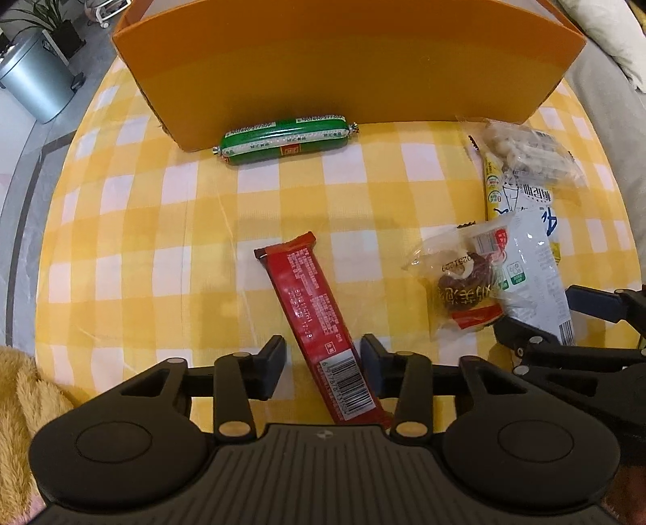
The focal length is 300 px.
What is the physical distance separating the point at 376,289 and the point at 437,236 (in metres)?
0.051

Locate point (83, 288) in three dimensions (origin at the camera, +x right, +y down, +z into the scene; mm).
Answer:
(-179, 14, 171)

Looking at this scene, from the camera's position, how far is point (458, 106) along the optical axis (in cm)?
18.7

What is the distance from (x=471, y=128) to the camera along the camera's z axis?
0.631 feet

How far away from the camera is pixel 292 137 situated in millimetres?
178

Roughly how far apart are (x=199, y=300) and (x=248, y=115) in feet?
0.398

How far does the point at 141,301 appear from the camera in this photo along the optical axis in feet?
0.559

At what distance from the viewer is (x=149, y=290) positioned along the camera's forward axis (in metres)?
0.172

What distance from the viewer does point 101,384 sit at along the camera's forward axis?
6.17 inches

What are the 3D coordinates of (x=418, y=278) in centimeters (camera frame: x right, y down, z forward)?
(5.7, 0.5, 17.6)

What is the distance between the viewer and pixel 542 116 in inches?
8.37

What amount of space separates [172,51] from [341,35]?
0.088 metres

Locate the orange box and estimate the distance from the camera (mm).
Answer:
[347,69], 147 mm

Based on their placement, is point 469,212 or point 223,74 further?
point 469,212

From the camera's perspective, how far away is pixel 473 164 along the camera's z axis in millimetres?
196

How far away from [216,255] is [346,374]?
0.342 feet

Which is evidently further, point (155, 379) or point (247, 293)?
point (247, 293)

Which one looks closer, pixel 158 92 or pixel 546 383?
pixel 546 383

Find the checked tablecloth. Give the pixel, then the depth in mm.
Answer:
[133, 226], 180 mm
